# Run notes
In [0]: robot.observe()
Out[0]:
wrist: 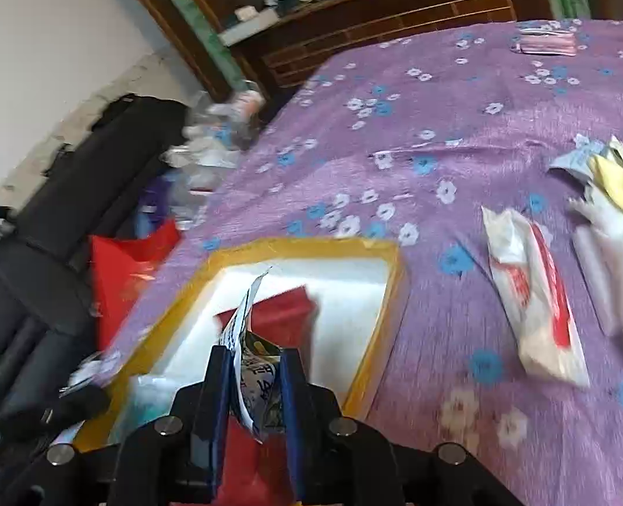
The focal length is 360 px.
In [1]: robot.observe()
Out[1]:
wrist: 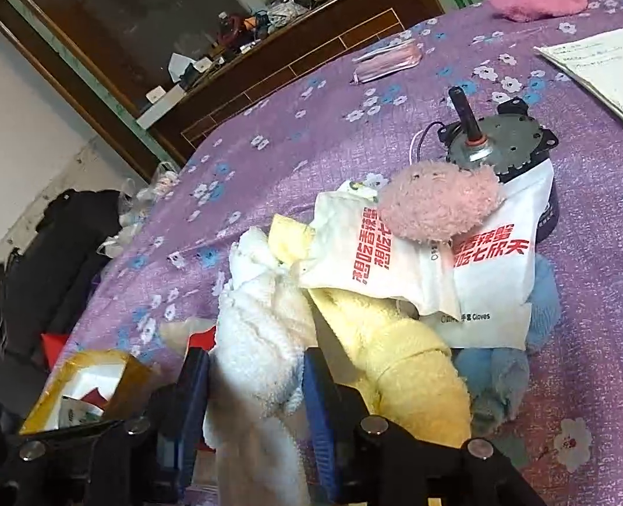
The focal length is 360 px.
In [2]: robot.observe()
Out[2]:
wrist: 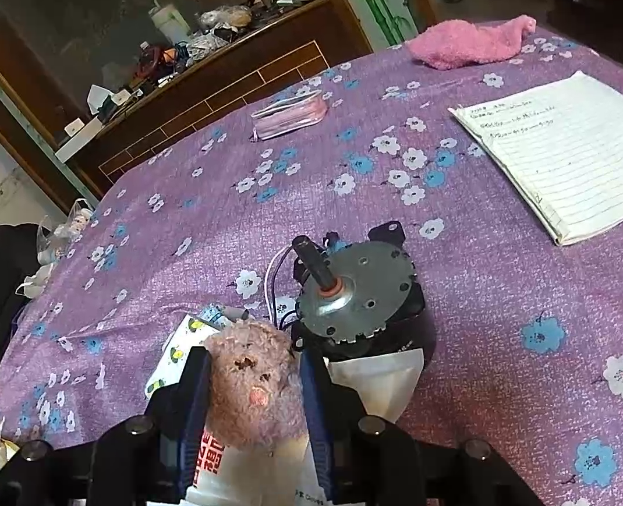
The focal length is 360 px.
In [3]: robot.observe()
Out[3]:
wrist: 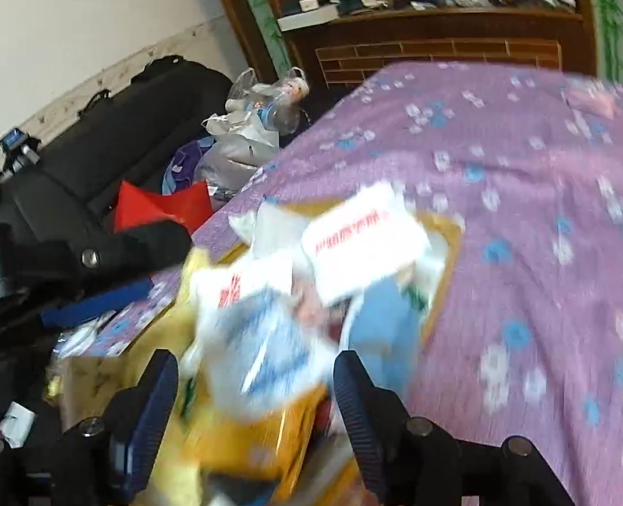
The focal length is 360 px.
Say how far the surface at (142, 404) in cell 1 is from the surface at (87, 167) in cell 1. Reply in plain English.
Best guess: 1719 mm.

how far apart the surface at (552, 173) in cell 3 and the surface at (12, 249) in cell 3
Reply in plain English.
424 mm or so.

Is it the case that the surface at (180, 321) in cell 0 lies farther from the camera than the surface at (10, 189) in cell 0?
no

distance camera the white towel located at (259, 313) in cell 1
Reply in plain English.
Looks like 127 mm.

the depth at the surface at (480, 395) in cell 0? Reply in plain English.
Looks like 175 mm.

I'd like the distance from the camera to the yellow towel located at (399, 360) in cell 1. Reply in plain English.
Roughly 123 mm.

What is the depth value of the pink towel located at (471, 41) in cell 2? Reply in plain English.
That's 362 mm.

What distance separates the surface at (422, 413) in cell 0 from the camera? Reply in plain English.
The camera is 183 mm from the surface at (422, 413) in cell 0.

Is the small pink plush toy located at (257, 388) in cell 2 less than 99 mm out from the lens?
no

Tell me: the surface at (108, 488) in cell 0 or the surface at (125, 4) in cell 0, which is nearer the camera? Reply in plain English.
The surface at (108, 488) in cell 0.

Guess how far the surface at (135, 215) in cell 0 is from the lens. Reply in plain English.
Somewhere near 1119 mm.

